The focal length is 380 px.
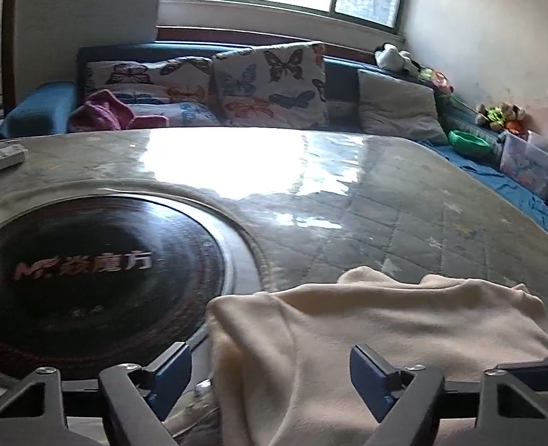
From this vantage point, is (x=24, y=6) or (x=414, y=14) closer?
(x=24, y=6)

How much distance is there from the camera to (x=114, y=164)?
42.5 cm

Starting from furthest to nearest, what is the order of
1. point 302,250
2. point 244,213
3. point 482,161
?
point 482,161
point 244,213
point 302,250

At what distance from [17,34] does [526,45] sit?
2871mm

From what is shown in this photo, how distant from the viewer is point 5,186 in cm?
35.0

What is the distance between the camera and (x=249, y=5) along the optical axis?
230.5cm

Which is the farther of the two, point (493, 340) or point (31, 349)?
point (493, 340)

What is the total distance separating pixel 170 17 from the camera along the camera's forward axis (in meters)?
2.151

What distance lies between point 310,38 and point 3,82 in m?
2.080

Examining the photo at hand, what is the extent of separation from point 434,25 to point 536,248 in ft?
9.038

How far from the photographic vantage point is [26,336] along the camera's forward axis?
194 millimetres

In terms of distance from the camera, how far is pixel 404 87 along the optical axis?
2102 millimetres

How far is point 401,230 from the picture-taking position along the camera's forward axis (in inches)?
15.06

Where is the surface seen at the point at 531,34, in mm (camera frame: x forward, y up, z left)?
(1714, 1228, -1592)

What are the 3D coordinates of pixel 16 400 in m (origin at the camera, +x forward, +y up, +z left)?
(0.070, -0.043, 0.066)

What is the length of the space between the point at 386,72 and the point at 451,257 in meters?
2.139

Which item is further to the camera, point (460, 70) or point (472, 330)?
point (460, 70)

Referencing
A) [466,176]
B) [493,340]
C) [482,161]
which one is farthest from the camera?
[482,161]

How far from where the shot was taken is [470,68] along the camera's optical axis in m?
2.242

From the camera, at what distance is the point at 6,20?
1.320 m

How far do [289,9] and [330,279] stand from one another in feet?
9.007

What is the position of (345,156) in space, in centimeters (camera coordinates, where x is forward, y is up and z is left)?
(55.5, 10.1, -10.7)

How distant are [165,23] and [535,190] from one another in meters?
2.432
